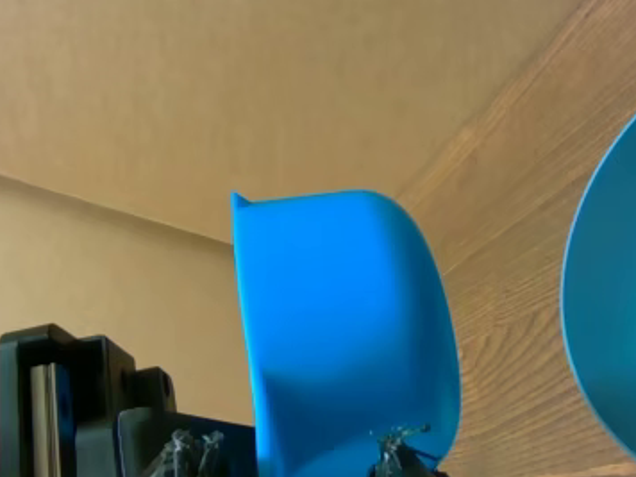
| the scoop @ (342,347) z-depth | 0.123 m |
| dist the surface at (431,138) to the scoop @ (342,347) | 0.565 m |
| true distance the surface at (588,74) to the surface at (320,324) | 0.428 m |
